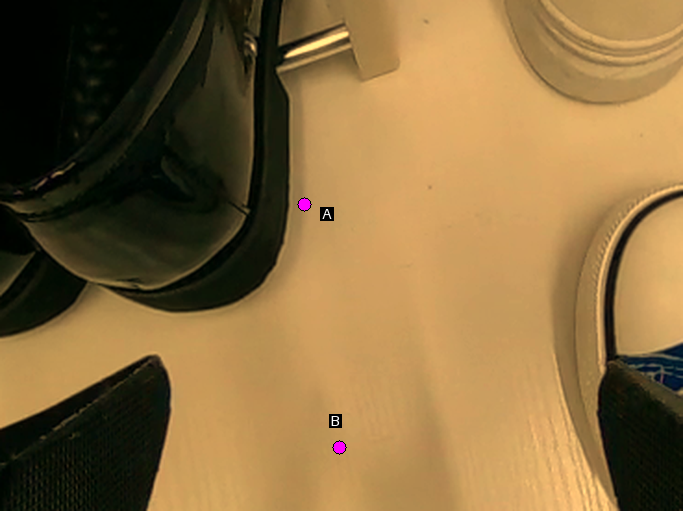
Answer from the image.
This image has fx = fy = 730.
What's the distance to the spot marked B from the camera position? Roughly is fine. about 27 cm
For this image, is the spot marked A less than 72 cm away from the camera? yes
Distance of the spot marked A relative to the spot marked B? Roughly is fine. about 10 cm
